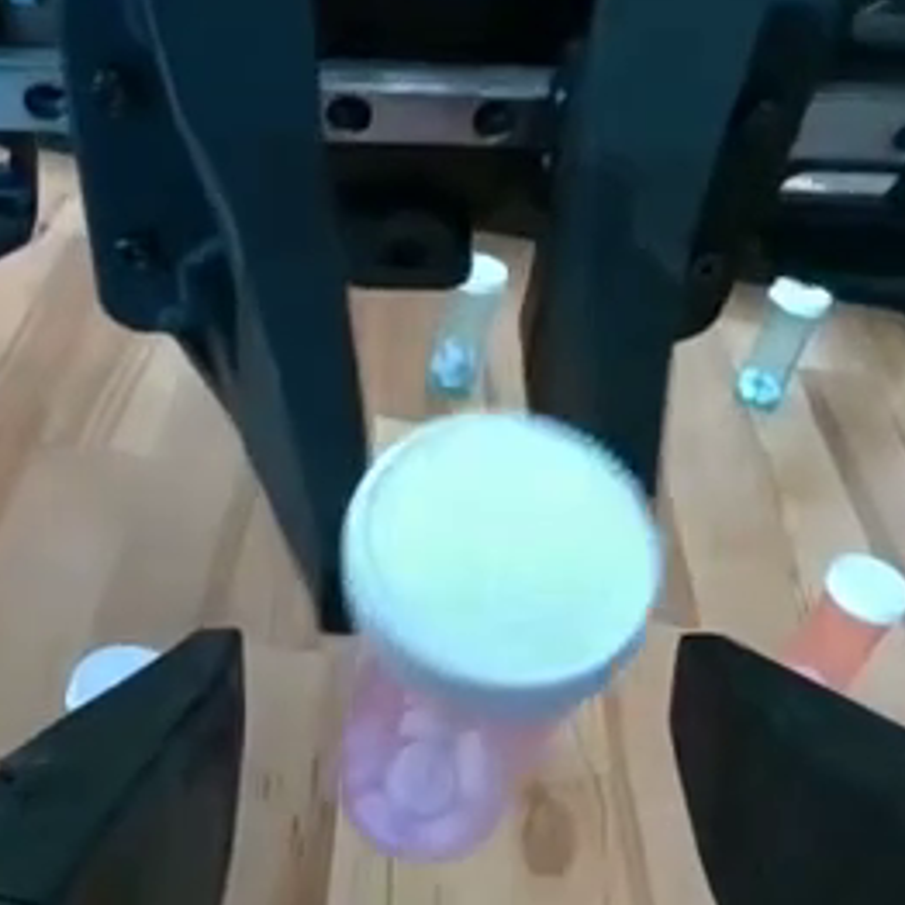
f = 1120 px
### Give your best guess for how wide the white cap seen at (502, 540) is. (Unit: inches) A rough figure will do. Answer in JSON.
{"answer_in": 1}

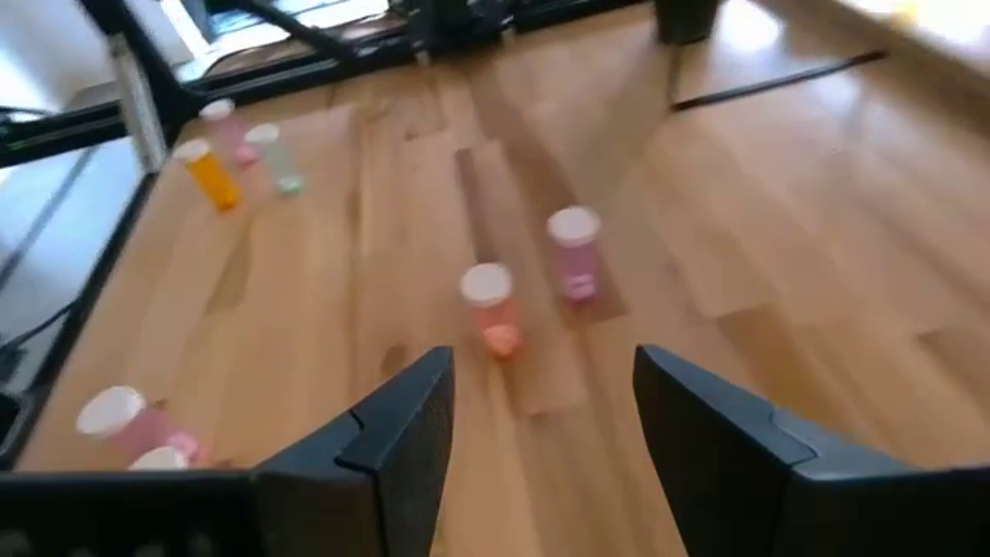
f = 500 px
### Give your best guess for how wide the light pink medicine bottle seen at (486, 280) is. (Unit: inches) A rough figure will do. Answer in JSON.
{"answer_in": 1}

